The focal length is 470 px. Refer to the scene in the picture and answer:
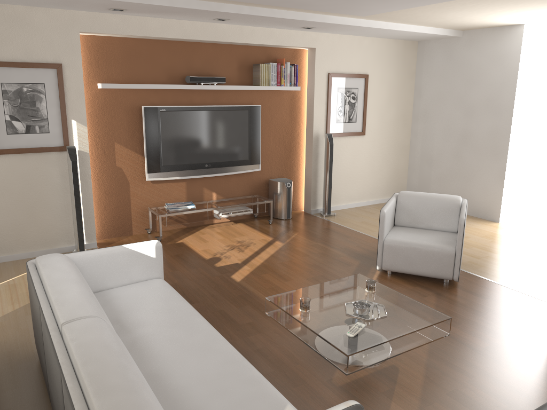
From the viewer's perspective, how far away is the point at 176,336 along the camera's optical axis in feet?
8.85

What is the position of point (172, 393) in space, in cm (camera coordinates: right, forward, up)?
(-47, 220, -88)

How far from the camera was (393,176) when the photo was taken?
7681 millimetres

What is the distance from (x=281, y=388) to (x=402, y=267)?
208cm

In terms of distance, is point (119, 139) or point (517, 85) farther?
point (517, 85)

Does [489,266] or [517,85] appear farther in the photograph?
[517,85]

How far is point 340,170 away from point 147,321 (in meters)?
4.69

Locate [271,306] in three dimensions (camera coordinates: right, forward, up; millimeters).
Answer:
(-17, 3358, -718)

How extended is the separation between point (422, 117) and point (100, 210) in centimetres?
497

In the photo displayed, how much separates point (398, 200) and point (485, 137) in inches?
94.8

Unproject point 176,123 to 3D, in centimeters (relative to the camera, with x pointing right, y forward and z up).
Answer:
(-118, 573, 99)

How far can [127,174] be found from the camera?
563cm

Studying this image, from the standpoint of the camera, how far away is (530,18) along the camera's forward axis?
18.0 ft

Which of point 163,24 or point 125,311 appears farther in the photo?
point 163,24

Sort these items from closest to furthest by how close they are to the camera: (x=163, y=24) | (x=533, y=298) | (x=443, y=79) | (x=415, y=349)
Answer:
(x=415, y=349)
(x=533, y=298)
(x=163, y=24)
(x=443, y=79)

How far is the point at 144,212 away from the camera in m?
5.84

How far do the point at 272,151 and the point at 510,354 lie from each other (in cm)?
417

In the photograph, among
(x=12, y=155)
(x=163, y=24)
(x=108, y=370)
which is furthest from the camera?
(x=163, y=24)

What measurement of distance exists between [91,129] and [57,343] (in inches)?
146

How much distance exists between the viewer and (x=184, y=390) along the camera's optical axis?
7.30 ft

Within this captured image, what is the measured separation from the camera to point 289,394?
2.81m

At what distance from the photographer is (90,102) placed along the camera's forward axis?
207 inches

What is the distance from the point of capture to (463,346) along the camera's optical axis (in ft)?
11.0
